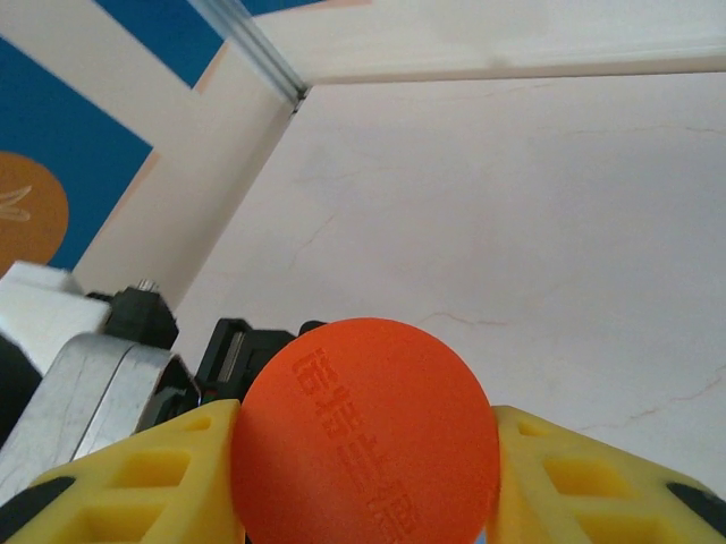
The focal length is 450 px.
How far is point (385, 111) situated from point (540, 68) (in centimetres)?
20.6

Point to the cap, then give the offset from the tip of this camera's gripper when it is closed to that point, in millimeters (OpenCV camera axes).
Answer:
(365, 436), offset (0, -5, -18)

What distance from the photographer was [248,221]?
2.202 feet

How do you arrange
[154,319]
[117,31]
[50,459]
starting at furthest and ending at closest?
[117,31] → [154,319] → [50,459]

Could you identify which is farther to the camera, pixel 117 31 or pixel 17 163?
pixel 117 31

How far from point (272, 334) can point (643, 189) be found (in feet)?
1.19

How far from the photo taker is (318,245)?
0.57 metres

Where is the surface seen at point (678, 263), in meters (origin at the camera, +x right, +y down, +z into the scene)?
(0.245, -0.007, 0.340)

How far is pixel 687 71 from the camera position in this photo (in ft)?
1.39

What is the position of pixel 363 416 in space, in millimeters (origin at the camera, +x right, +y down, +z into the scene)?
(0, 25, 77)

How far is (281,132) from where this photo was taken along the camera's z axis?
0.79 m

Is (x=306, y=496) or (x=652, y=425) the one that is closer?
(x=306, y=496)

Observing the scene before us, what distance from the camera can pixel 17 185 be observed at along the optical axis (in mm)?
553

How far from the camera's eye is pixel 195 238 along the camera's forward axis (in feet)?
2.43

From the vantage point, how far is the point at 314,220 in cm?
59.3

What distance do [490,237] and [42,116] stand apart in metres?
0.56

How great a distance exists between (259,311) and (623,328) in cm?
40.5

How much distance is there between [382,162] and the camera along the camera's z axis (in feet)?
1.88
